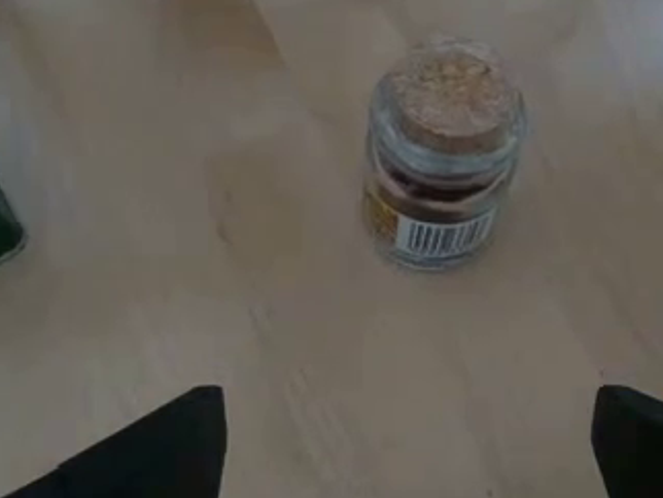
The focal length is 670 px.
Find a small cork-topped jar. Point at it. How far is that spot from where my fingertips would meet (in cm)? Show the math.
Where the fingertips would meet: at (410, 409), depth: about 10.9 cm
Small cork-topped jar: at (443, 153), depth: about 15.8 cm
Ahead = object depth - fingertip depth = 15.8 - 10.9 = 4.9 cm
Right of the fingertips: about 1.3 cm
Down from the fingertips: about -5.2 cm
Total distance = sqrt(ahead^2 + right^2 + down^2) = sqrt(4.9^2 + 1.3^2 + (-5.2)^2) = 7.3 cm
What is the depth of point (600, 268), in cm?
20.4
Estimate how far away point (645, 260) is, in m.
0.205
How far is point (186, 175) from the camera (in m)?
0.218
